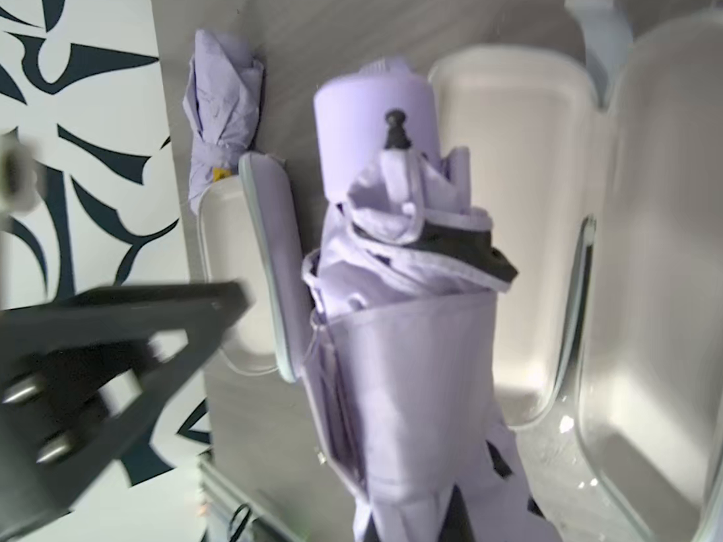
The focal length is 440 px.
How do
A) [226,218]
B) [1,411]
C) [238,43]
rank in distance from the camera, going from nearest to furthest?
[1,411], [238,43], [226,218]

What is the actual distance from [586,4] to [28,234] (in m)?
0.69

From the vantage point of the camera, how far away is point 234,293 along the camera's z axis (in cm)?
20.7

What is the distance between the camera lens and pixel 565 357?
0.22m

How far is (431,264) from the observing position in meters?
0.08

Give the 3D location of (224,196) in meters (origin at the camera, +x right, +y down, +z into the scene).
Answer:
(-0.130, -0.070, 0.468)

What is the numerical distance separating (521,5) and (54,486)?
0.27 m

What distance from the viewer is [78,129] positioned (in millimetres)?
665

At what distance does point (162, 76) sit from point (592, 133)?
0.67 m

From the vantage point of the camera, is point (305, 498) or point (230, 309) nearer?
point (230, 309)

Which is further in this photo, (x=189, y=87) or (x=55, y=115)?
(x=55, y=115)

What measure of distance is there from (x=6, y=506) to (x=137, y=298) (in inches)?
2.86

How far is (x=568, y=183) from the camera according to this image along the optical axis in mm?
203

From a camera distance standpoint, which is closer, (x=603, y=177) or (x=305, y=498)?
(x=603, y=177)

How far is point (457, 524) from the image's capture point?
7.3cm

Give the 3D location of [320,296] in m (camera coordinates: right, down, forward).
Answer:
(-0.007, 0.005, 0.094)

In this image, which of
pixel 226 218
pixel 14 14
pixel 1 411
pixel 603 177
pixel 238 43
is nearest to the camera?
pixel 1 411

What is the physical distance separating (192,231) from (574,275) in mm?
597

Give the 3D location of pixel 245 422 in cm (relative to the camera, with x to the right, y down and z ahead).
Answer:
(-13.9, 17.7, 60.3)

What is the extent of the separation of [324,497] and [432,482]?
42.0 centimetres

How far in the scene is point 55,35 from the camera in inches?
25.66

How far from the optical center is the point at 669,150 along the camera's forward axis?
6.44 inches

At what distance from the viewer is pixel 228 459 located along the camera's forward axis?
67.6 cm
